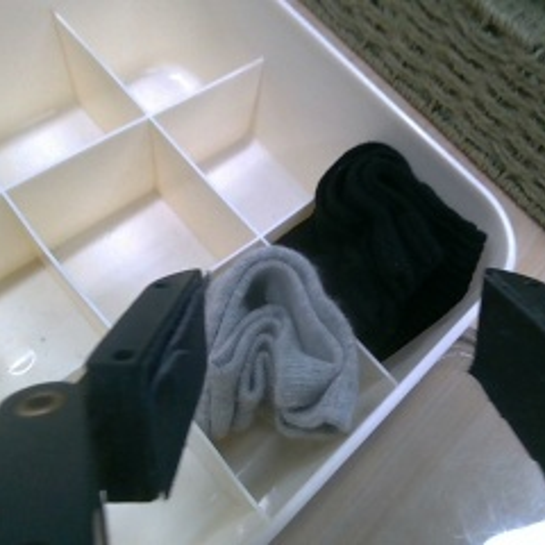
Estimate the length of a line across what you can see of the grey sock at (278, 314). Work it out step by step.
True size ≈ 5.1 cm
Edges: (278, 246), (278, 430)
Size in the image = 430 − 246 = 184 px
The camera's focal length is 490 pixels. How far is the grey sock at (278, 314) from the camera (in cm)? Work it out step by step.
Depth = focal length × true size / size in the image = 490 × 5.1 / 184 = 13.6 cm
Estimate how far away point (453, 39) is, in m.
0.242
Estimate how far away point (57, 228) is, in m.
0.194
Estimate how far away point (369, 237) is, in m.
0.161
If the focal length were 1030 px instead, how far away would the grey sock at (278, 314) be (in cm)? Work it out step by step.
Depth = focal length × true size / size in the image = 1030 × 5.1 / 184 = 28.5 cm
